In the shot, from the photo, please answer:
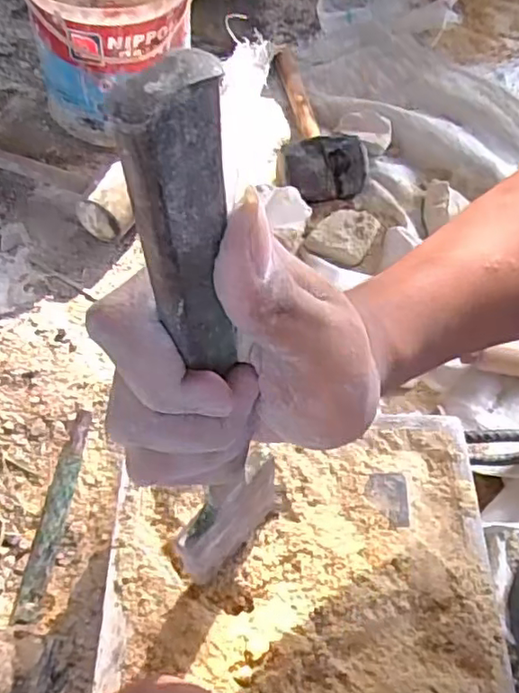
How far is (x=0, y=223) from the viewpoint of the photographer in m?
0.669

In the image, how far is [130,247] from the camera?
2.164 feet

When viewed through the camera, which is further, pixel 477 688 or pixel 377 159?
pixel 377 159

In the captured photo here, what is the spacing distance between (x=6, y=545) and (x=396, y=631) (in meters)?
0.308

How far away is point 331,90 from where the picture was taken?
2.665 ft

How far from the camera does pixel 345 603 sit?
36.4 centimetres

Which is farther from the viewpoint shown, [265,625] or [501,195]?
[265,625]

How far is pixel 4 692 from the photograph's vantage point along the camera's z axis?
0.438 metres

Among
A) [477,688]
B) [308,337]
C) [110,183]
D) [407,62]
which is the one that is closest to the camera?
[308,337]

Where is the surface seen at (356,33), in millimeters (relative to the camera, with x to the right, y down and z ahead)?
(141, -453, 875)

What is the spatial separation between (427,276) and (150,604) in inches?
9.46

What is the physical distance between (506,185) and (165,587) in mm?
285

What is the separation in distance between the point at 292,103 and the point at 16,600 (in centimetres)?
62.4

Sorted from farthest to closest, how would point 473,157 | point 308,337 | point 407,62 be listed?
1. point 407,62
2. point 473,157
3. point 308,337

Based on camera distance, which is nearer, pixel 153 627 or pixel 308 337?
pixel 308 337

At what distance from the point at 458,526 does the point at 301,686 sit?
13.3 centimetres

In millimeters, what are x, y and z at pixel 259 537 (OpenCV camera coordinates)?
(0, 116, 383)

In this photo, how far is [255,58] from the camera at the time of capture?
2.535 feet

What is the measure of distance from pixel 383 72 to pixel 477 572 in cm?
65.6

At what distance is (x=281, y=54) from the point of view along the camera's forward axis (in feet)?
2.607

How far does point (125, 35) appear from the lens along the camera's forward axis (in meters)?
0.616

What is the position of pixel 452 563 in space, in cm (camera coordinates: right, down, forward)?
(11.7, 13.1, 37.9)

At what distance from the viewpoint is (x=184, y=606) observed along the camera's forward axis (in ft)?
1.173
